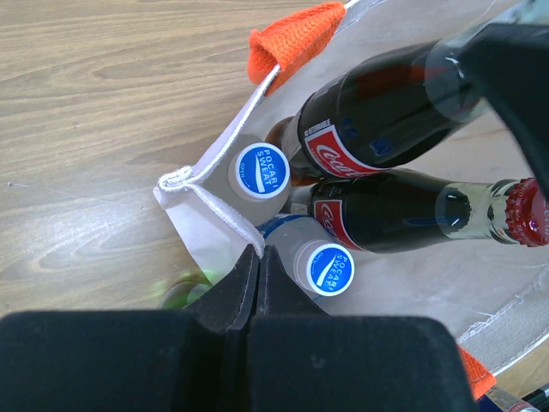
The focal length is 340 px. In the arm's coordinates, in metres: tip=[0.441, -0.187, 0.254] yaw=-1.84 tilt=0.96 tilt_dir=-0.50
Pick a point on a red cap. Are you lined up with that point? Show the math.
Red cap: at (527, 212)
Where the gripper would land, going straight down: (209, 237)
Gap right in the picture ≈ 0.093 m
Gap up in the picture ≈ 0.016 m
Picture right, in the arm's axes = (cos(yaw), sin(yaw)) = (cos(-1.84), sin(-1.84)) = (-0.266, -0.964)
Picture up, in the arm's axes = (-sin(yaw), cos(yaw)) = (0.964, -0.266)
Move = gap right × picture right + gap up × picture up = 0.093 × (-0.266, -0.964) + 0.016 × (0.964, -0.266) = (-0.009, -0.094) m
Goal = tip + move = (0.441, -0.187) + (-0.009, -0.094) = (0.432, -0.281) m
Length of the move = √((-0.009)² + (-0.094)²) = 0.094 m
Lined up (within 0.02 m)? 0.094 ≥ 0.02, so no
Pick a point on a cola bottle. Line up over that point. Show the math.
Cola bottle: at (393, 210)
Where the gripper would land, going straight down: (209, 237)
Gap right in the picture ≈ 0.085 m
Gap up in the picture ≈ 0.020 m
Picture right, in the arm's axes = (cos(yaw), sin(yaw)) = (cos(-1.84), sin(-1.84)) = (-0.266, -0.964)
Picture up, in the arm's axes = (-sin(yaw), cos(yaw)) = (0.964, -0.266)
Move = gap right × picture right + gap up × picture up = 0.085 × (-0.266, -0.964) + 0.020 × (0.964, -0.266) = (-0.003, -0.087) m
Goal = tip + move = (0.441, -0.187) + (-0.003, -0.087) = (0.438, -0.274) m
Length of the move = √((-0.003)² + (-0.087)²) = 0.087 m
Lined up already (within 0.02 m)? 0.087 ≥ 0.02, so no
